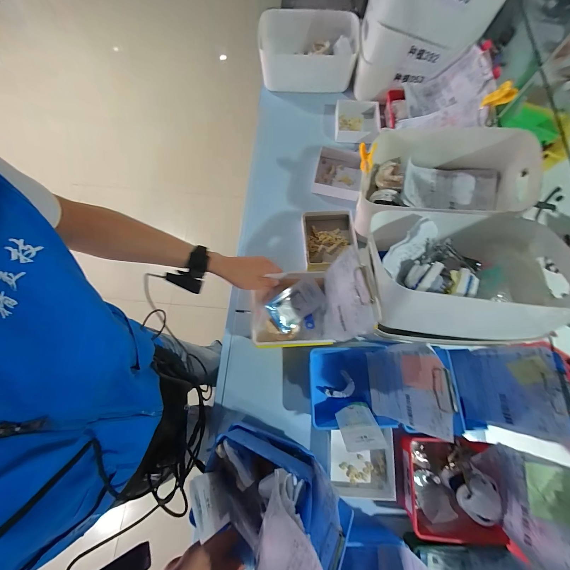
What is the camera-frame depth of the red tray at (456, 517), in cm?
48.8
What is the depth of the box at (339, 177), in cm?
68.6
